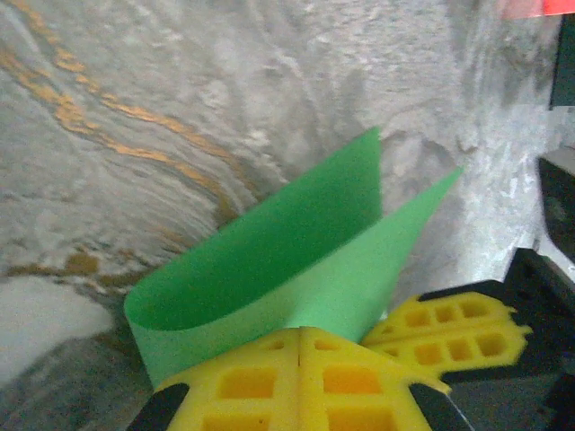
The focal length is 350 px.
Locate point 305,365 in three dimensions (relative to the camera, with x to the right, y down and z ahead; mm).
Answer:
(3, 30, 70)

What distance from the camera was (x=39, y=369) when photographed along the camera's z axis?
6.1cm

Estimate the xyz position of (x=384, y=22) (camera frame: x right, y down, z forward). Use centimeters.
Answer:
(2.9, -6.1, 11.0)

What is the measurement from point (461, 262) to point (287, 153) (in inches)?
8.15

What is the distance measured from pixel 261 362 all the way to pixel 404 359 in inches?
3.45

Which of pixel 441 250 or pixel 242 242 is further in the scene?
pixel 441 250

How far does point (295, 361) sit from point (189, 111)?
5.4 cm

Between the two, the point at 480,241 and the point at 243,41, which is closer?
the point at 243,41

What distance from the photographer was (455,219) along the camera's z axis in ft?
0.71

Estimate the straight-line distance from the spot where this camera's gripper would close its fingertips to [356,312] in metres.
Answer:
0.05

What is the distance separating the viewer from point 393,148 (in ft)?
0.44

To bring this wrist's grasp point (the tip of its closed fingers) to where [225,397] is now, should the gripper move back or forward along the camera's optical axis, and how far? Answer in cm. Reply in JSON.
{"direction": "back", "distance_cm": 2.7}

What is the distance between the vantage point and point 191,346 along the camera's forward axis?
77 mm

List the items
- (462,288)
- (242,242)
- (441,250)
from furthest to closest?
1. (441,250)
2. (462,288)
3. (242,242)

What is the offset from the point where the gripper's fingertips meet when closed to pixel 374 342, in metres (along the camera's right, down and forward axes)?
(0.034, 0.019, 0.057)

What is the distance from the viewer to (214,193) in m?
0.08

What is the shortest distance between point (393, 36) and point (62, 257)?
0.11 meters

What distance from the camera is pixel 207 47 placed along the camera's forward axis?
6.9 centimetres

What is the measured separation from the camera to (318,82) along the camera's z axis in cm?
9.5

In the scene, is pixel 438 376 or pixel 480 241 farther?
pixel 480 241

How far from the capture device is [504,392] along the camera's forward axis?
0.12 metres

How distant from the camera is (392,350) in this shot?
0.14 m

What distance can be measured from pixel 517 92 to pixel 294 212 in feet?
0.78

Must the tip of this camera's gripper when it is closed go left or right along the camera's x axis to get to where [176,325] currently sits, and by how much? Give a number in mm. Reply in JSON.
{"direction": "left", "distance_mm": 28}

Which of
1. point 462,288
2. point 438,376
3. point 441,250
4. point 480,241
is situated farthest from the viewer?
point 480,241

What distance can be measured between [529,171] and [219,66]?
39.3 cm

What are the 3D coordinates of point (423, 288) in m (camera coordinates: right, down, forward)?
(0.077, 0.042, 0.204)
